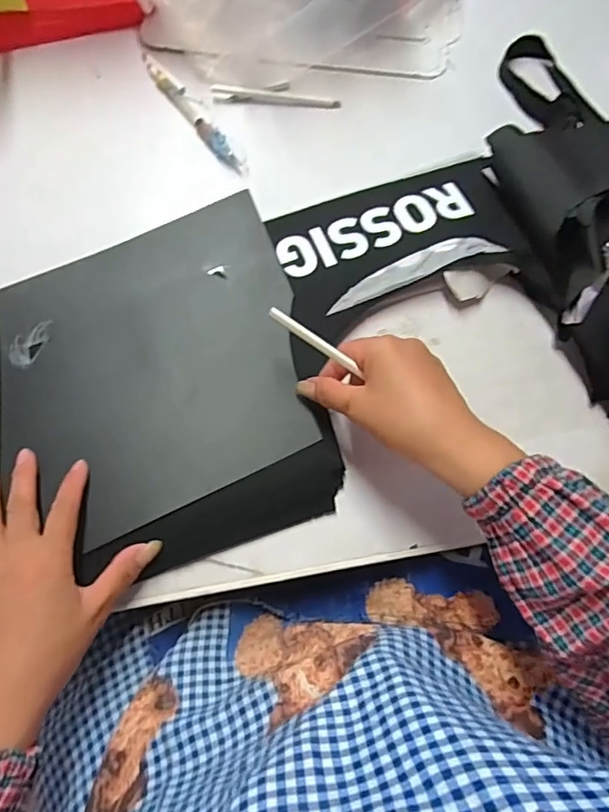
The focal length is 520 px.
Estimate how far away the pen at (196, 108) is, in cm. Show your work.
Opposite edges: (143, 53), (245, 174)
Real size across the line of sight ~ 16.1 cm
Size in pixels = sqrt((245 - 143)**2 + (174 - 53)**2) = 158 px
Distance from the camera = focal length * real size / size in pixels = 520 * 16.1 / 158 = 53.0 cm
